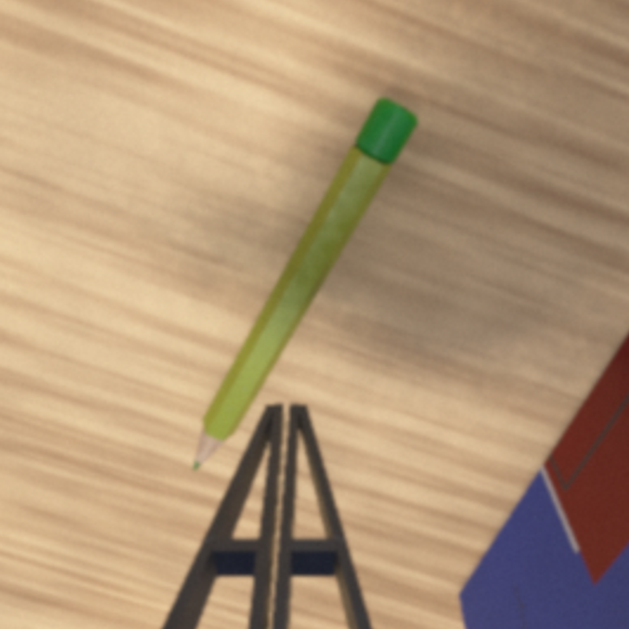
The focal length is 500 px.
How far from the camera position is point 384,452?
0.438 ft

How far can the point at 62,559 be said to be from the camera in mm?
166

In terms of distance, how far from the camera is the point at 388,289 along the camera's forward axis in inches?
4.32

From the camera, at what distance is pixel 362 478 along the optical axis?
0.139 m

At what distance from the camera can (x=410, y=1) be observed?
8.1 cm

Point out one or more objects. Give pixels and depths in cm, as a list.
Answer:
- pencil (308, 268): 10.0 cm

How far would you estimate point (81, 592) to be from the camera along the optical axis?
0.570 feet

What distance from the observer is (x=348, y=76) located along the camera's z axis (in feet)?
0.289
